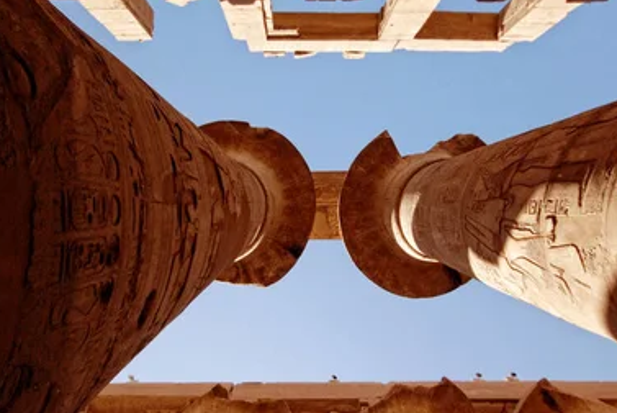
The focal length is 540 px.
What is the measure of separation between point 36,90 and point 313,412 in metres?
7.21

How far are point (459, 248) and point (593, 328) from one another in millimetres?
1850

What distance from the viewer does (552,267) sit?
9.67 ft

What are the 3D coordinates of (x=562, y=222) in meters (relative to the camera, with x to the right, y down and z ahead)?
(1.36, 0.08, 2.75)

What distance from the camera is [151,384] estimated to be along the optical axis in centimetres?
873

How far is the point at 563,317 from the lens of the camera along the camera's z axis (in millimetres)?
3270

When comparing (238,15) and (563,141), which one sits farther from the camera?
(238,15)

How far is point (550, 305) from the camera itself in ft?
10.9

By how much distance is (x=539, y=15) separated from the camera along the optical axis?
797 cm

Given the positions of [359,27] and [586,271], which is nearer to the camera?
[586,271]

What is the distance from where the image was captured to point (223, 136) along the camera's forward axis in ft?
26.9

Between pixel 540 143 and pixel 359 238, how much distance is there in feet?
15.5

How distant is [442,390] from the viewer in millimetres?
6715

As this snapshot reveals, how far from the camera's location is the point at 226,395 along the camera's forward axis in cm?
718

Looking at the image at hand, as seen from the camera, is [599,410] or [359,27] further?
[359,27]

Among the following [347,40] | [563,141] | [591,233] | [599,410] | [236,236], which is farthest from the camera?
[347,40]

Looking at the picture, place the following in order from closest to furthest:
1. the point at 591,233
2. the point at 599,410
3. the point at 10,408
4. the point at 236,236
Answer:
1. the point at 10,408
2. the point at 591,233
3. the point at 236,236
4. the point at 599,410

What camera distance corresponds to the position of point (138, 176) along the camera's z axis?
8.01ft

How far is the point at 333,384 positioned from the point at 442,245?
4.55m

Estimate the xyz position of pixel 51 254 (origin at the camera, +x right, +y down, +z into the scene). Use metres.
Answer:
(-0.78, 0.15, 1.72)

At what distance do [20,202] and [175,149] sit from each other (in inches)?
66.2

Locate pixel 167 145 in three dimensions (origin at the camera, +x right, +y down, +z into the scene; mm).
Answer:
(-757, -330, 3036)

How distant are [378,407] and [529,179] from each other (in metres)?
4.44
